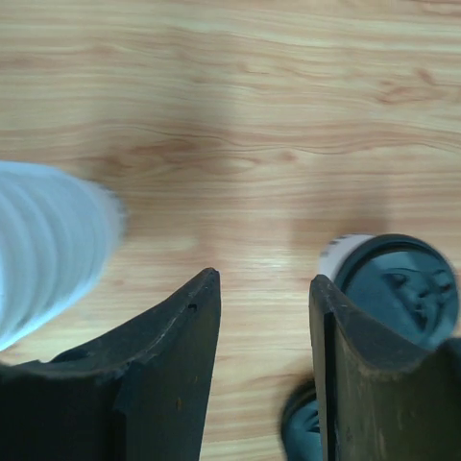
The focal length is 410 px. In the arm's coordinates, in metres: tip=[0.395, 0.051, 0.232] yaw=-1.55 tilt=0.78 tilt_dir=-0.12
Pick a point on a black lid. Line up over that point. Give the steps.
Black lid: at (396, 279)
Spot straight below the gripper: (243, 223)
Offset right in the image ≈ 0.092 m
Offset up in the image ≈ -0.027 m
Image right, in the arm's axes = (cos(yaw), sin(yaw)) = (cos(-1.55), sin(-1.55)) = (0.021, -1.000)
Image up, in the arm's axes = (-sin(yaw), cos(yaw)) = (1.000, 0.021)
Move = offset right × image right + offset up × image up = 0.092 × (0.021, -1.000) + (-0.027) × (1.000, 0.021) = (-0.025, -0.093) m
New position = tip + move = (0.395, 0.051) + (-0.025, -0.093) = (0.370, -0.042) m
Length of the move = √((-0.025)² + (-0.093)²) = 0.096 m
Lined up before moving (within 0.02 m)? 0.096 ≥ 0.02, so no
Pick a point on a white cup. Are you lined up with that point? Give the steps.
White cup: at (0, 230)
Spot straight below the gripper: (243, 223)
Offset right in the image ≈ -0.093 m
Offset up in the image ≈ 0.018 m
Image right, in the arm's axes = (cos(yaw), sin(yaw)) = (cos(-1.55), sin(-1.55)) = (0.021, -1.000)
Image up, in the arm's axes = (-sin(yaw), cos(yaw)) = (1.000, 0.021)
Move = offset right × image right + offset up × image up = -0.093 × (0.021, -1.000) + 0.018 × (1.000, 0.021) = (0.016, 0.093) m
New position = tip + move = (0.395, 0.051) + (0.016, 0.093) = (0.411, 0.144) m
Length of the move = √(0.016² + 0.093²) = 0.094 m
Lined up (within 0.02 m)? 0.094 ≥ 0.02, so no
